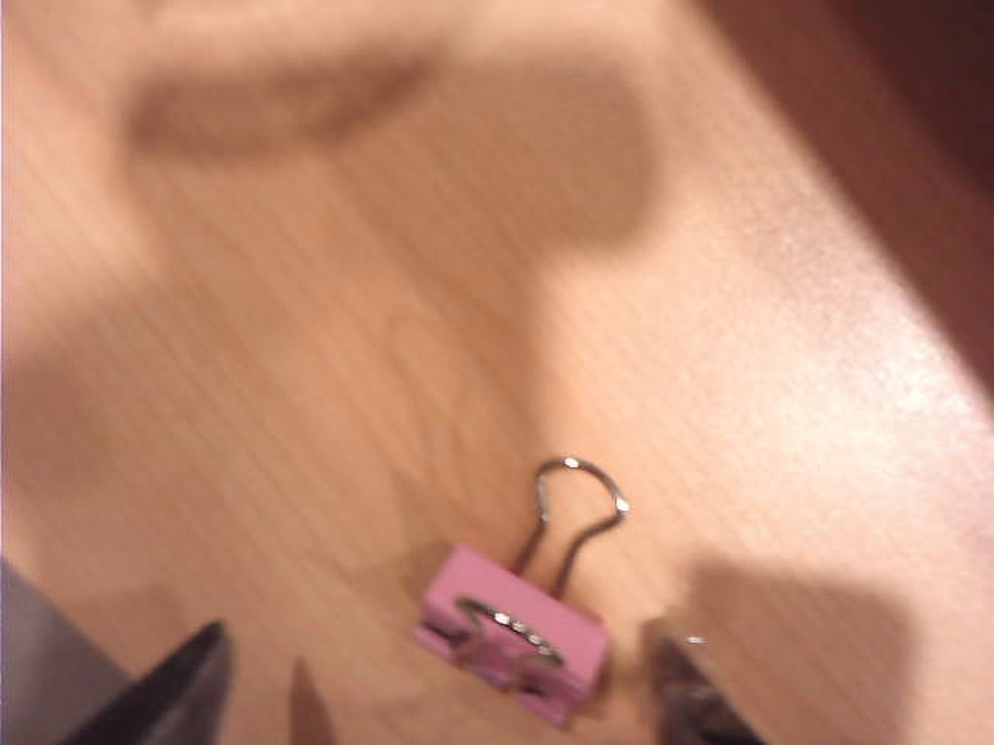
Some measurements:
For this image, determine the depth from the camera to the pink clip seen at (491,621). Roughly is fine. approximately 0.10 m
